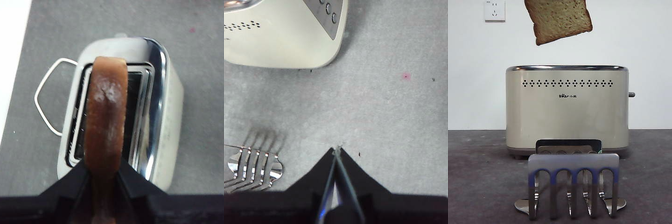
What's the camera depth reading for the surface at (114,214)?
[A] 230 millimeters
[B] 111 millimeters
B
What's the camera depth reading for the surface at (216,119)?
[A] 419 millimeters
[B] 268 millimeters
A
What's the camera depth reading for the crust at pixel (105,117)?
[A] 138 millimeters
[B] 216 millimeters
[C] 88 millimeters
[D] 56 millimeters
C
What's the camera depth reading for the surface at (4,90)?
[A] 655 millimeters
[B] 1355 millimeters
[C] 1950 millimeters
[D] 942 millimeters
A
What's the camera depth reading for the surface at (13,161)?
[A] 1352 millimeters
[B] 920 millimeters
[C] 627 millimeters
C
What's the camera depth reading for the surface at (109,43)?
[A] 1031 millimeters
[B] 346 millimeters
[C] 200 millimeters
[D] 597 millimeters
B
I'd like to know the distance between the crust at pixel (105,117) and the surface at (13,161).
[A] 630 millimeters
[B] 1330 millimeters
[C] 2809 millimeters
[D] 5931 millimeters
A
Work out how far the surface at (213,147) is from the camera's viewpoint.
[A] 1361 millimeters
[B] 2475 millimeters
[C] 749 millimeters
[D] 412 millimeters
D
